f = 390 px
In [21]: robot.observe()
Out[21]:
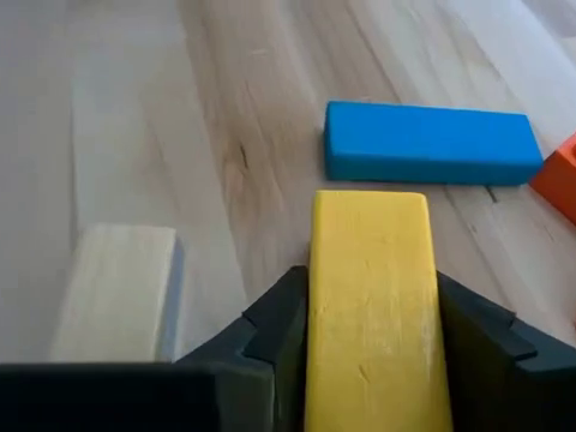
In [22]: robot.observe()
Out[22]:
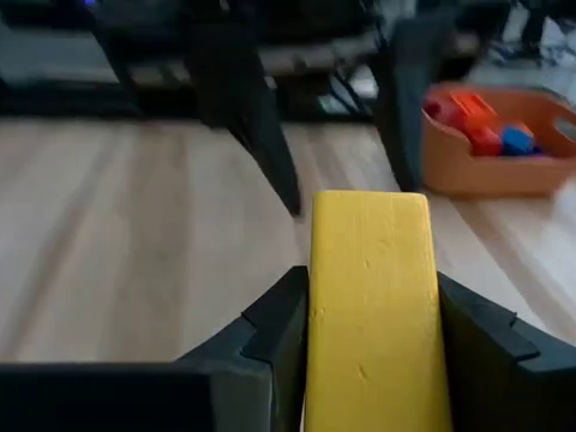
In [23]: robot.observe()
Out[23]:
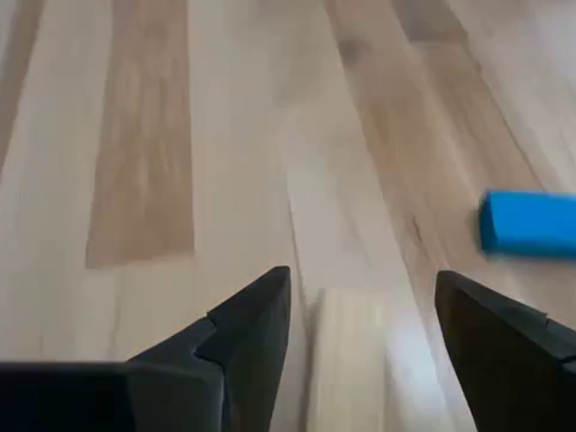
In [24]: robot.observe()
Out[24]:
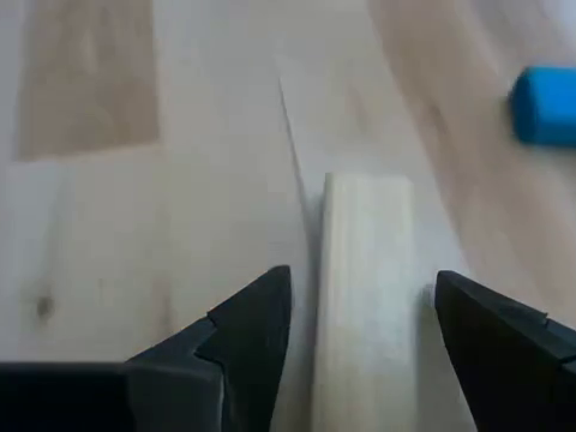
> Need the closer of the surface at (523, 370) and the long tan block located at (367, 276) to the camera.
the surface at (523, 370)
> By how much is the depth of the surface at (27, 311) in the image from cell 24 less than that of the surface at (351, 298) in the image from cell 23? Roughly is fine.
39 mm
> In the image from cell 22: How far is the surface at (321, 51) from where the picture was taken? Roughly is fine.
185 mm
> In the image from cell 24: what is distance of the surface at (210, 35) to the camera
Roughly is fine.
164 mm
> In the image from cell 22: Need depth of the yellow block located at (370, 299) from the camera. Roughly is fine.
85 mm
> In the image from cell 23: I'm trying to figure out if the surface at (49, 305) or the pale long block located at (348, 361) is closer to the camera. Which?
the pale long block located at (348, 361)
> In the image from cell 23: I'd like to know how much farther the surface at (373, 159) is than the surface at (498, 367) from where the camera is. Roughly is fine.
119 mm
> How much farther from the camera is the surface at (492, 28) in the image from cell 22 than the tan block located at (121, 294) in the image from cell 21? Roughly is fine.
87 mm
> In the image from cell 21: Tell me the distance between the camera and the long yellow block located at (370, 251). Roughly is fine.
91 mm
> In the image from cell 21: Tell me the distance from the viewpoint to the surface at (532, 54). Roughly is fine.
176 mm
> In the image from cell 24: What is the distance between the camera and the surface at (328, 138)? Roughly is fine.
140 mm
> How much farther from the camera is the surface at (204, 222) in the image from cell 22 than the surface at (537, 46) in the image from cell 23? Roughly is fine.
134 mm
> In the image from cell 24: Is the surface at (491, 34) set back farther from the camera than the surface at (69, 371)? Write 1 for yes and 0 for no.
1
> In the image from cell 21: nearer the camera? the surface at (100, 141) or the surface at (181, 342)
the surface at (181, 342)
